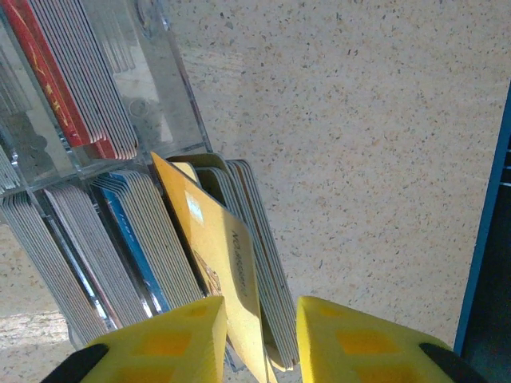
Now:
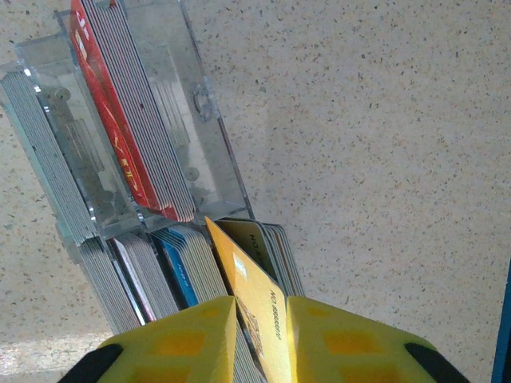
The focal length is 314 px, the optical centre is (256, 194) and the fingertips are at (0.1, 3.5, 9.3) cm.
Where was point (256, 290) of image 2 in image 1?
[215, 237]
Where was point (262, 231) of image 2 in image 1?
[222, 166]
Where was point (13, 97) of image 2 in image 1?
out of view
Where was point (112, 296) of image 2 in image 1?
[46, 261]
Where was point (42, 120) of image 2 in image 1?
out of view
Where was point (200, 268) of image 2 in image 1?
[147, 217]
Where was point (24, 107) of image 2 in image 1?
out of view
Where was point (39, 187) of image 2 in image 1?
out of view
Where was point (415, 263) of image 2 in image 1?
[390, 225]
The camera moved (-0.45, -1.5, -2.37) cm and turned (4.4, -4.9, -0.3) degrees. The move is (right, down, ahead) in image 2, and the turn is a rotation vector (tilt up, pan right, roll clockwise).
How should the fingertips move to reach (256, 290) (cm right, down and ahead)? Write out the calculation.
In image 1: (215, 237)
Lens distortion: small
With the camera's turn undone = (215, 237) rotated by (-4.4, 4.9, 0.3) degrees = (241, 261)
Parallax in y = 261 − 290 = -29 px
Pixels from centre = 261 − 194 = 67 px
Depth = (focal length × move down − pixels from centre × move ahead) ÷ parallax = (314 × (-1.5) − 67 × (-2.37)) ÷ (-29) = (-471 − (-158.79)) ÷ (-29) = -312.21 ÷ (-29) = 10.8 cm
Right of the camera = (x − centre x) × depth ÷ focal length = (256 − 256) × 10.8 ÷ 314 = 0.0 cm
Down from the camera = (y − centre y) × depth ÷ focal length = (290 − 194) × 10.8 ÷ 314 = 3.3 cm
From the fingertips = (right, down, depth) − fingertips = (0.0, 3.3, 10.8) − (0.1, 3.5, 9.3) = (-0.1, -0.2, 1.5) cm
Would the fingertips close on that exact spot? maybe
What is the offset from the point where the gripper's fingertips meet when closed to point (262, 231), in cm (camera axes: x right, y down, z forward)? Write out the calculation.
In image 1: (222, 166)
Lens distortion: small
With the camera's turn undone = (222, 166) rotated by (-4.4, 4.9, 0.3) degrees = (249, 190)
Parallax in y = 190 − 231 = -41 px
Pixels from centre = 190 − 194 = -4 px
Depth = (focal length × move down − pixels from centre × move ahead) ÷ parallax = (314 × (-1.5) − (-4) × (-2.37)) ÷ (-41) = (-471 − 9.48) ÷ (-41) = -480.48 ÷ (-41) = 11.7 cm
Right of the camera = (x − centre x) × depth ÷ focal length = (262 − 256) × 11.7 ÷ 314 = 0.2 cm
Down from the camera = (y − centre y) × depth ÷ focal length = (231 − 194) × 11.7 ÷ 314 = 1.4 cm
From the fingertips = (right, down, depth) − fingertips = (0.2, 1.4, 11.7) − (0.1, 3.5, 9.3) = (0.1, -2.1, 2.4) cm
Would the fingertips close on that exact spot? no
